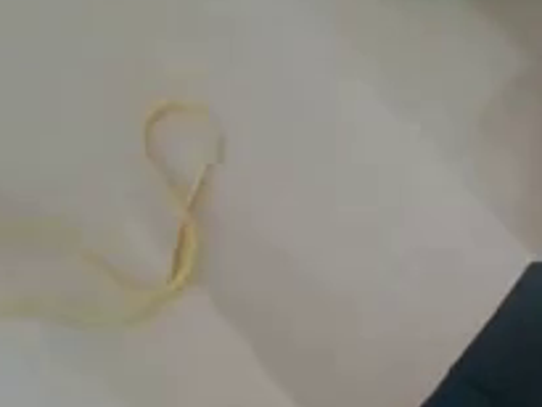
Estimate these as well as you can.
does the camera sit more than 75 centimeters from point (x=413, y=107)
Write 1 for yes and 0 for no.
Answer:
0
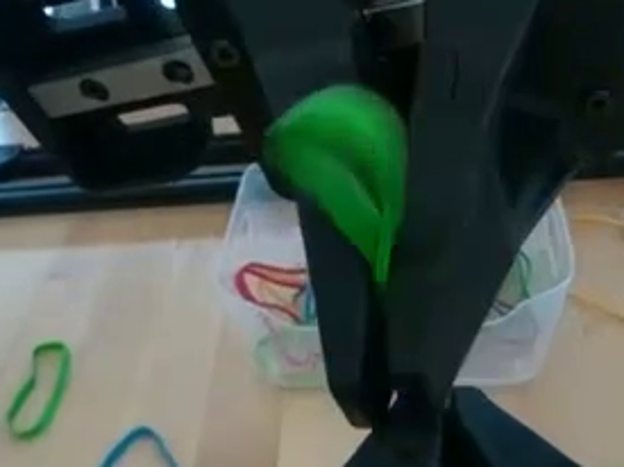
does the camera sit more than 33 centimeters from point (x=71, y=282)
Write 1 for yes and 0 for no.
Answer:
1
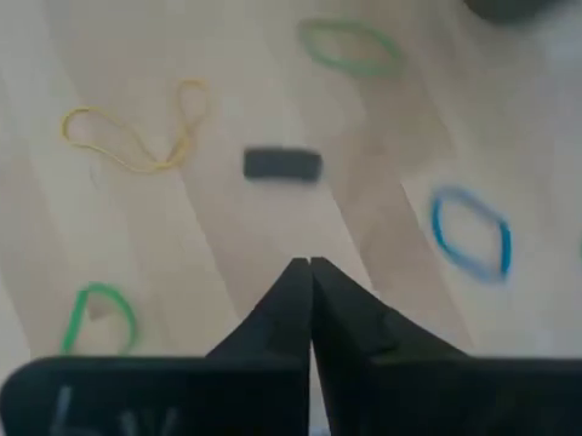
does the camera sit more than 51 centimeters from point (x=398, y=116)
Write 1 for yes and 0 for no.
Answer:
0
